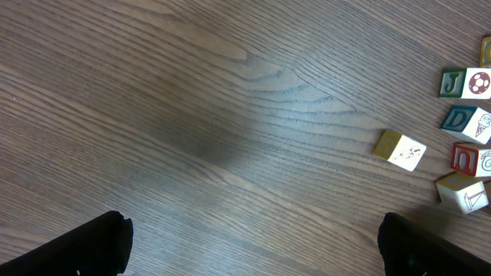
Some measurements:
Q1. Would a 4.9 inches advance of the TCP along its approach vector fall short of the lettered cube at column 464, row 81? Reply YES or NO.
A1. YES

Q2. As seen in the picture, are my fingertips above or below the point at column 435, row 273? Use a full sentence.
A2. The fingertips appear above the point at column 435, row 273 in the picture.

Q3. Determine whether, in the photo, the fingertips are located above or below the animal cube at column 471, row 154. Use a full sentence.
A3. The fingertips appear below the animal cube at column 471, row 154 in the photo.

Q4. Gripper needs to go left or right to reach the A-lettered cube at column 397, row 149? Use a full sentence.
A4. With respect to the fingers, the A-lettered cube at column 397, row 149 is located on the right.

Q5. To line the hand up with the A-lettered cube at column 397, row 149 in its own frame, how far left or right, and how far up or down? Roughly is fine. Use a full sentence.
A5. In the tool frame, pointing the fingers straight at the A-lettered cube at column 397, row 149 calls for a shift of 6 inches to the right and 2 inches down.

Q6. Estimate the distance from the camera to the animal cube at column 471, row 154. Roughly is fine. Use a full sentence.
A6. The animal cube at column 471, row 154 lies at roughly 10 inches from the camera.

